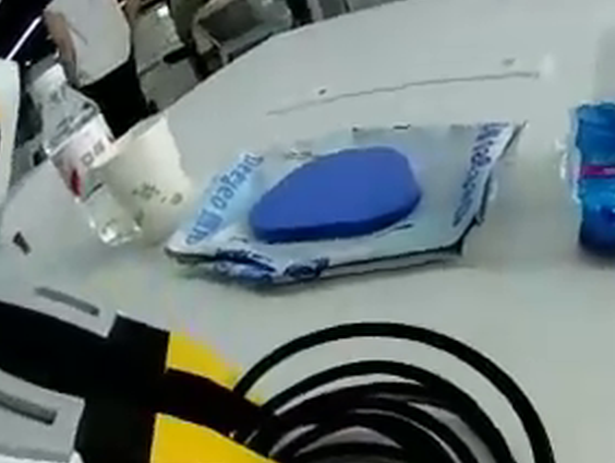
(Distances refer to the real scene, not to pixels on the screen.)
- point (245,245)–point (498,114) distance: 19.8 centimeters
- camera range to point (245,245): 28.1 centimeters
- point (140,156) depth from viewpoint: 34.1 centimeters
